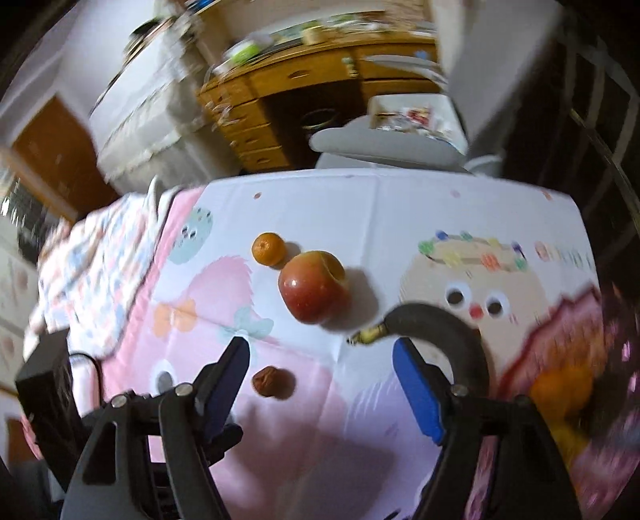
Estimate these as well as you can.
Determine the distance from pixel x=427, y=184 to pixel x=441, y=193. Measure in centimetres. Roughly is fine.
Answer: About 2 cm, straight-line.
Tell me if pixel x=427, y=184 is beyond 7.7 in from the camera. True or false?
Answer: true
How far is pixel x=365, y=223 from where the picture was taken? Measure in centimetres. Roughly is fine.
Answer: About 29 cm from the camera.
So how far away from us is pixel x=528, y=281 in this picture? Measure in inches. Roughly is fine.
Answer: Roughly 8 in from the viewpoint.
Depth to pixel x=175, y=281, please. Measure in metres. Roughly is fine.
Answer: I'd estimate 0.35 m.
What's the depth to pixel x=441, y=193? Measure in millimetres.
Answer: It's 274 mm away.
